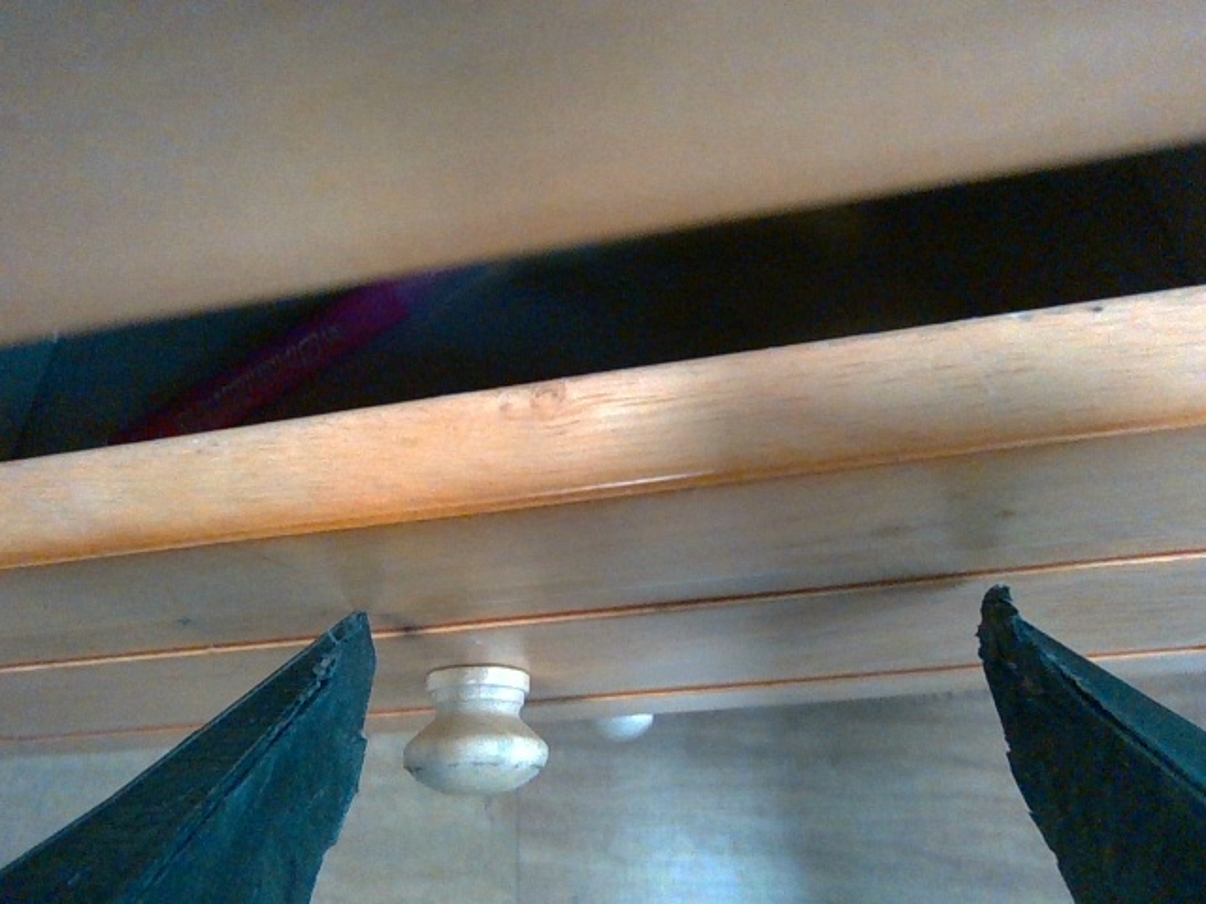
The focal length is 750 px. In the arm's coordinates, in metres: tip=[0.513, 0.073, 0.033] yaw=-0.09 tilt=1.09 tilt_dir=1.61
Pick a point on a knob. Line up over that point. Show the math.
Knob: at (475, 724)
Going straight down, the gripper lands at: (662, 629)
Gap right in the picture ≈ -0.030 m
Gap up in the picture ≈ -0.009 m
Picture right, in the arm's axes = (cos(yaw), sin(yaw)) = (cos(-0.09), sin(-0.09)) = (0.996, -0.090)
Picture up, in the arm's axes = (-sin(yaw), cos(yaw)) = (0.090, 0.996)
Move = gap right × picture right + gap up × picture up = -0.030 × (0.996, -0.090) + (-0.009) × (0.090, 0.996) = (-0.031, -0.006) m
New position = tip + move = (0.513, 0.073) + (-0.031, -0.006) = (0.482, 0.067) m
Distance to move = √((-0.031)² + (-0.006)²) = 0.032 m
Already lined up (within 0.02 m)? 0.032 ≥ 0.02, so no
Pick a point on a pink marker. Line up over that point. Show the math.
Pink marker: at (285, 368)
Going straight down, the gripper lands at: (662, 629)
Gap right in the picture ≈ -0.118 m
Gap up in the picture ≈ 0.105 m
Picture right, in the arm's axes = (cos(yaw), sin(yaw)) = (cos(-0.09), sin(-0.09)) = (0.996, -0.090)
Picture up, in the arm's axes = (-sin(yaw), cos(yaw)) = (0.090, 0.996)
Move = gap right × picture right + gap up × picture up = -0.118 × (0.996, -0.090) + 0.105 × (0.090, 0.996) = (-0.108, 0.115) m
New position = tip + move = (0.513, 0.073) + (-0.108, 0.115) = (0.405, 0.188) m
Distance to move = √((-0.108)² + 0.115²) = 0.158 m
Already lined up (within 0.02 m)? 0.158 ≥ 0.02, so no
